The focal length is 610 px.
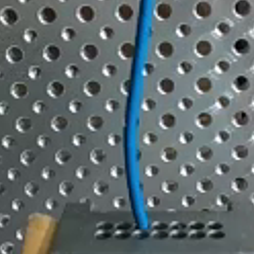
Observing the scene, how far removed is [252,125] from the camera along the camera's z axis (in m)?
0.333

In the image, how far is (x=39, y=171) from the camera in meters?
0.354

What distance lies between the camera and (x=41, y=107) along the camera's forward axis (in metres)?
0.343

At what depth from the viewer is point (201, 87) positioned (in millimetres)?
332

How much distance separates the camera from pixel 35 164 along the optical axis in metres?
0.353

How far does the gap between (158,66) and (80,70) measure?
0.136 feet

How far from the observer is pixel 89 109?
0.337 metres

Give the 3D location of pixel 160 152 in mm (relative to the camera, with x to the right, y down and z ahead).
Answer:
(19, 14, 344)

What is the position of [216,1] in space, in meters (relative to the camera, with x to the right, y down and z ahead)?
(0.045, -0.063, 0.311)

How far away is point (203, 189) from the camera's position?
0.353 m

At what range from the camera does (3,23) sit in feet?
1.064

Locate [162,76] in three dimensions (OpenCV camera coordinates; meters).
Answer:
(0.019, -0.027, 0.328)

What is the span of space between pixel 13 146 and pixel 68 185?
3.9 cm

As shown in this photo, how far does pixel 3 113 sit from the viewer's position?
0.344 metres

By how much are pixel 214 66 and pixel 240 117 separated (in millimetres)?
36
